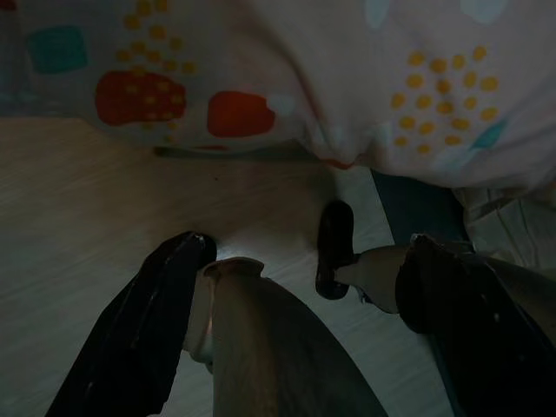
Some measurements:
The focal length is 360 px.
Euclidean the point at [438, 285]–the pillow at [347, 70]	4.2 in
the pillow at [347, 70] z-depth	6.3 in
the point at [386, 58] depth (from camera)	6.3 in
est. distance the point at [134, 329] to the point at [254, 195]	23.1 in
